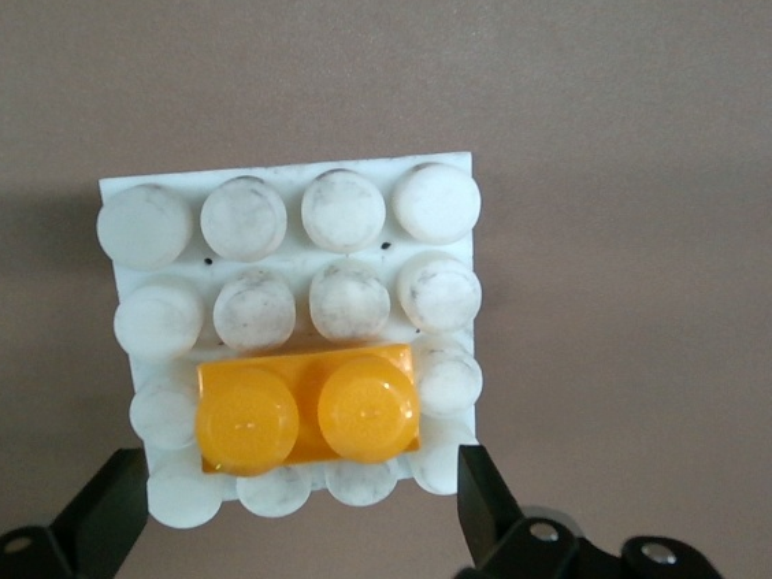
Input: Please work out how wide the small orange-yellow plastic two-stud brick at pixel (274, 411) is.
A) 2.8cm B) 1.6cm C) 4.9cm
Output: A) 2.8cm
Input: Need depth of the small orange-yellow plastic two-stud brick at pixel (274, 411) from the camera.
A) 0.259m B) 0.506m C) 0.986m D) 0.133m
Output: D) 0.133m
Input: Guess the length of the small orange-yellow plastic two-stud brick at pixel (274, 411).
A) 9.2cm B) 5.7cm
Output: B) 5.7cm
